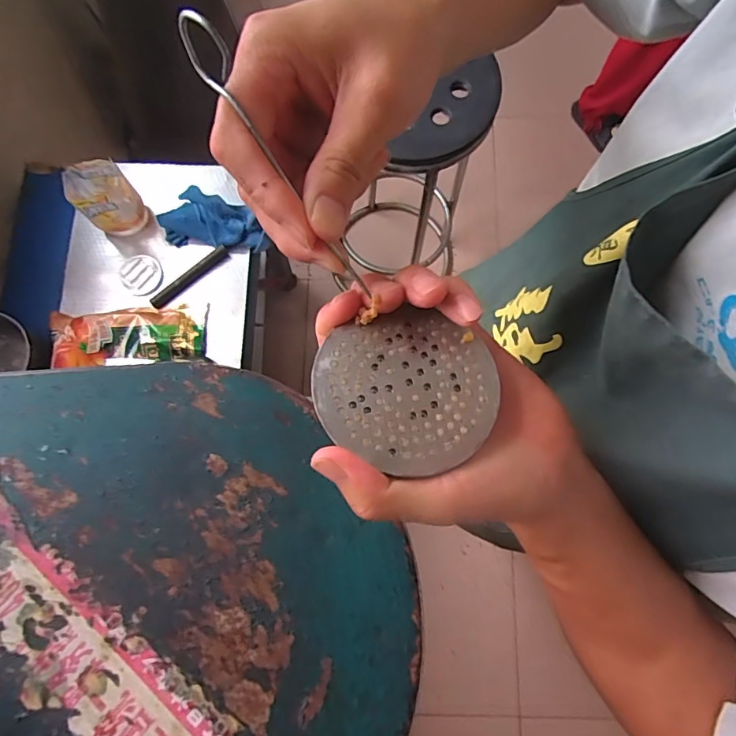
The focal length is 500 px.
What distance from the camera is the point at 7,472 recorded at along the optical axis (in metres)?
0.286

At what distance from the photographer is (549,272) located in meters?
0.350

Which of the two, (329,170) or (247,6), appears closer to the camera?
(329,170)

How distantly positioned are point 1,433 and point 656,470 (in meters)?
0.359

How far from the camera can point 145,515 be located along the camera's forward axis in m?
0.281

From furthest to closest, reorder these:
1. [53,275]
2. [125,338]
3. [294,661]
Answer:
[53,275]
[125,338]
[294,661]

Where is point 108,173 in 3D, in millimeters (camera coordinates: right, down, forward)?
(-498, -373, 960)

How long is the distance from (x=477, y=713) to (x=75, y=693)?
1.311 m

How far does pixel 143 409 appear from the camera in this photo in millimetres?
298

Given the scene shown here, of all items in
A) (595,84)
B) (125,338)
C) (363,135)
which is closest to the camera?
(363,135)

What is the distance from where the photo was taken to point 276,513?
0.282 meters

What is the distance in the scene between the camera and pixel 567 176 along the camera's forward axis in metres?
1.793

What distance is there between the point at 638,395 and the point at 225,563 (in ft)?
0.786

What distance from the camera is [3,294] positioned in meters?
1.137

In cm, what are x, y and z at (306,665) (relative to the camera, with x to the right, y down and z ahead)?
(-3.1, 15.3, 25.8)

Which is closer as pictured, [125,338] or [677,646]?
[677,646]

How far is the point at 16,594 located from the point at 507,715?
4.508ft

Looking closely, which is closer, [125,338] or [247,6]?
[125,338]

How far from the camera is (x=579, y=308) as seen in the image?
0.994ft

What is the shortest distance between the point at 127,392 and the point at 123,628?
0.129m

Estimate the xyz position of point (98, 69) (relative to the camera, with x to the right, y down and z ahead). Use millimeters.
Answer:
(-739, -819, 1373)

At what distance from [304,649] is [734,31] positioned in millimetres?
376

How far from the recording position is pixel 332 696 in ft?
0.830
